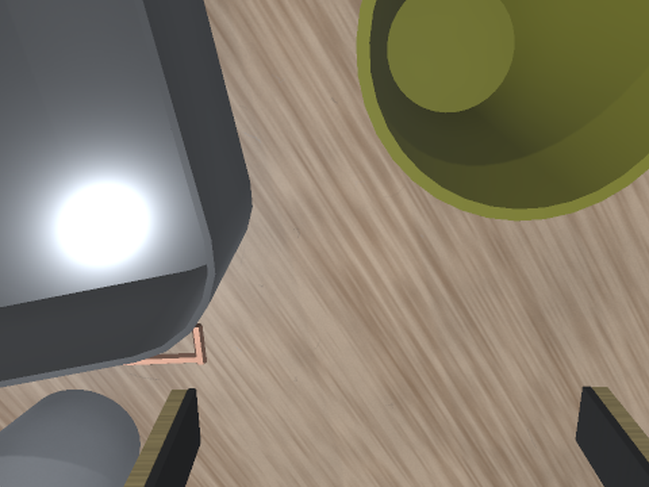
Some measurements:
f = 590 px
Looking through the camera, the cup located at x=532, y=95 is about 20.9 centimeters away.
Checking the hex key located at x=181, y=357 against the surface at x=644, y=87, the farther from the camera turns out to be the hex key located at x=181, y=357.
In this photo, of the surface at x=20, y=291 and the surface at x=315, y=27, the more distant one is the surface at x=20, y=291.
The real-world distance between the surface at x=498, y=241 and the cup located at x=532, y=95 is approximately 7.6 centimeters.
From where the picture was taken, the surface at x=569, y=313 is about 27.4 centimeters away.
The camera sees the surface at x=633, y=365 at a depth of 28.2 centimeters.
